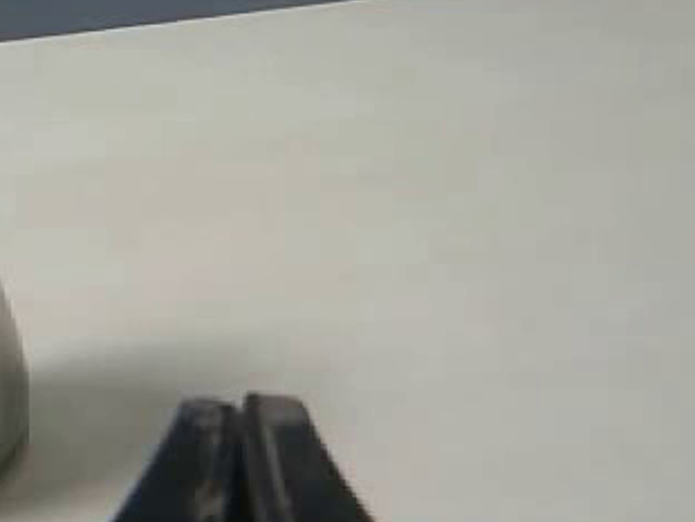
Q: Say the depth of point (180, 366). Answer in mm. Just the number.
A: 410
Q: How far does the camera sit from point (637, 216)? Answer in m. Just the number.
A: 0.481
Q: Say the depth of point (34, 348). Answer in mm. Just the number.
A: 419
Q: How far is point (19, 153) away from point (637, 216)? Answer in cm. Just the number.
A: 29.3
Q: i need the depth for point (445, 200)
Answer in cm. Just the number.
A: 49.3
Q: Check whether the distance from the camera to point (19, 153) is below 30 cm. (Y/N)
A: N
